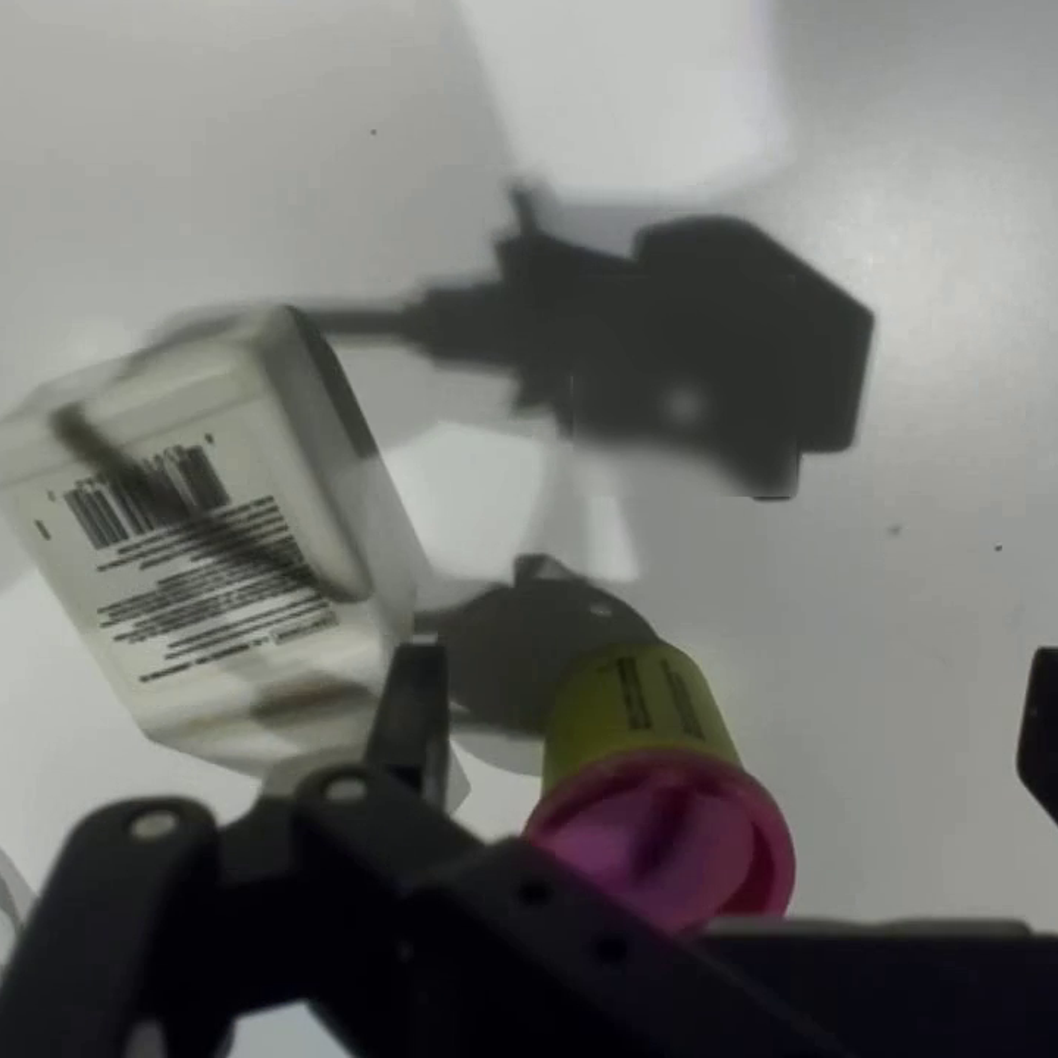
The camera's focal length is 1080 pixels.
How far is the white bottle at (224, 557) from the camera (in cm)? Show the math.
Physical size ≈ 6.7 cm
Edges: (75, 625), (390, 482)
Size in the image = √((390 - 75)² + (625 - 482)²) = 346 px
Distance from the camera = focal length · physical size / size in the image = 1080 · 6.7 / 346 = 20.9 cm
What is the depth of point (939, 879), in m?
0.279
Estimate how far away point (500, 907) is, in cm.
8.9
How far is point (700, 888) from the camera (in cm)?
21.4
